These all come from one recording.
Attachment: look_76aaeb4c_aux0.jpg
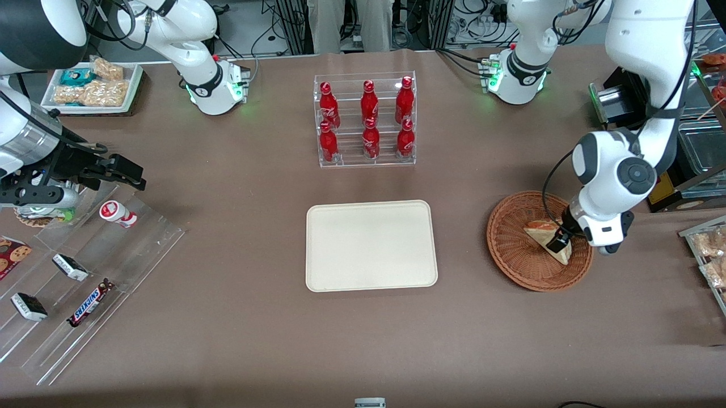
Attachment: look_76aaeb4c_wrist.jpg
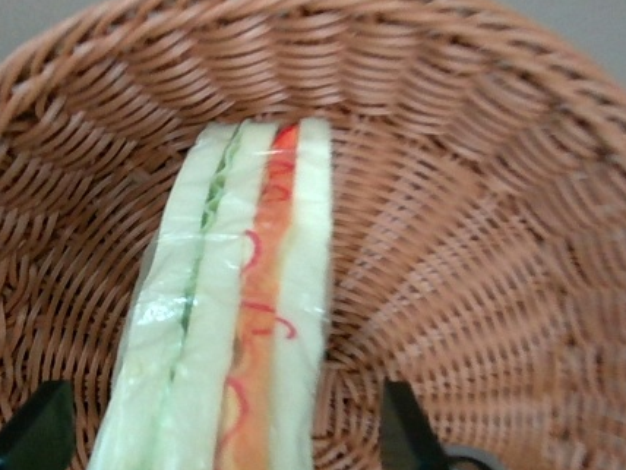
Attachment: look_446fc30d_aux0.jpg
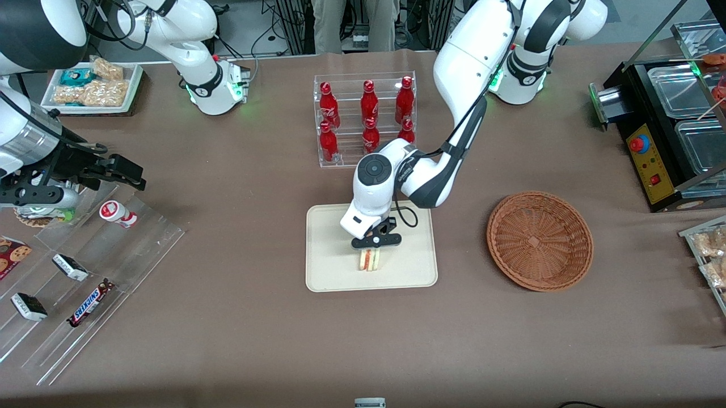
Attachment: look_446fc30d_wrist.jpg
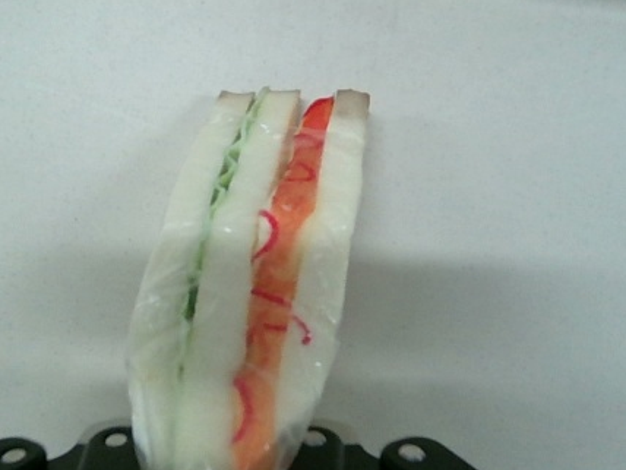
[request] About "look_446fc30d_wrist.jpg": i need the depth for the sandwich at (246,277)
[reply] The camera depth at the sandwich at (246,277) is 0.127 m.
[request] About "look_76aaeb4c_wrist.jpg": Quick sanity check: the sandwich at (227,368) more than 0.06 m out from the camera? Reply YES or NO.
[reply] YES
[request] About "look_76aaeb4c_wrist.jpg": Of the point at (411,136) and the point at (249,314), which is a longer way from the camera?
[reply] Of the point at (411,136) and the point at (249,314), the more remote from the camera is the point at (411,136).
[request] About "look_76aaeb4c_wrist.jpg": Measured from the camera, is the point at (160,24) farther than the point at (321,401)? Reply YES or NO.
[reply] NO
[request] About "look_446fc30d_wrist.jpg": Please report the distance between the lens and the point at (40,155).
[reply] The image puts the point at (40,155) at a depth of 0.186 m.
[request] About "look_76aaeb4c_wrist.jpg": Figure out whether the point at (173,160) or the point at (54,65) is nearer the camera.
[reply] Comparing how far the point at (54,65) and the point at (173,160) are from the camera, the nearer is the point at (54,65).
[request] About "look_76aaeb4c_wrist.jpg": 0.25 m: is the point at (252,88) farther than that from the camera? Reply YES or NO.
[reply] NO
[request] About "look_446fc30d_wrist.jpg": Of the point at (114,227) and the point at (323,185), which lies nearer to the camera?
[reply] Of the point at (114,227) and the point at (323,185), the one in front from the camera's view is the point at (323,185).
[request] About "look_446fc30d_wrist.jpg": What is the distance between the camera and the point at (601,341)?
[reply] The camera sees the point at (601,341) at a depth of 0.219 m.
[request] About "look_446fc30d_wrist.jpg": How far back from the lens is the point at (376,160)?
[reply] The camera's distance to the point at (376,160) comes out to 0.201 m.
